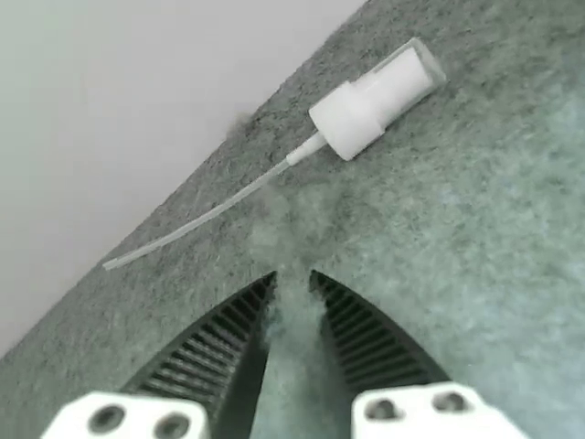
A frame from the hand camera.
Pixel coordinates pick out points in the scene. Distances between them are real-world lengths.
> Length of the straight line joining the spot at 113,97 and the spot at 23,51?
1.5 inches
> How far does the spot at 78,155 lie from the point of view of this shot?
8.1 inches
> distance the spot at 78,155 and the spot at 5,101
1.5 inches
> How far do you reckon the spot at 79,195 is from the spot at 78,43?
3.2 inches
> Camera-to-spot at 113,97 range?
7.5 inches
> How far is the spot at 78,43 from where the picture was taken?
6.7 inches
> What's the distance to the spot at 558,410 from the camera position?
3.1 inches
